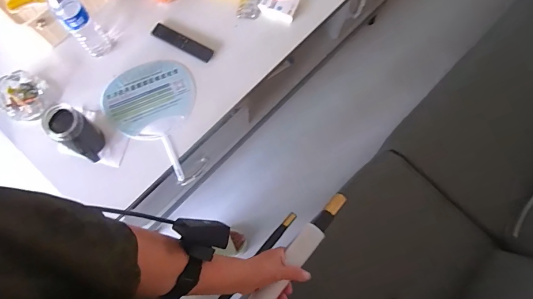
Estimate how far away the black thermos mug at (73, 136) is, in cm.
74.0
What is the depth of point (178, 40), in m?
0.837
